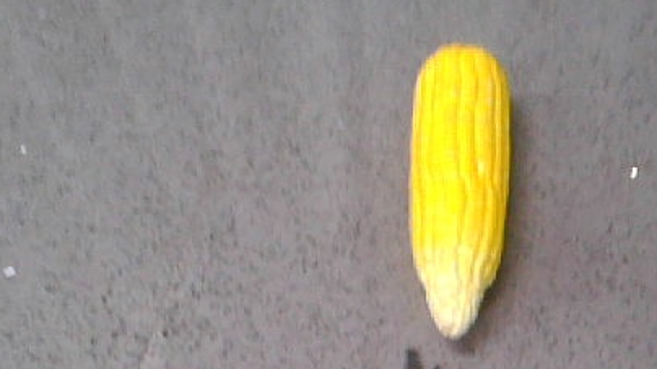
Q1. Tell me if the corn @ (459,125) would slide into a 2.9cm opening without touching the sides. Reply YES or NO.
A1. NO

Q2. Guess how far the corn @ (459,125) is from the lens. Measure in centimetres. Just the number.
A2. 38.9

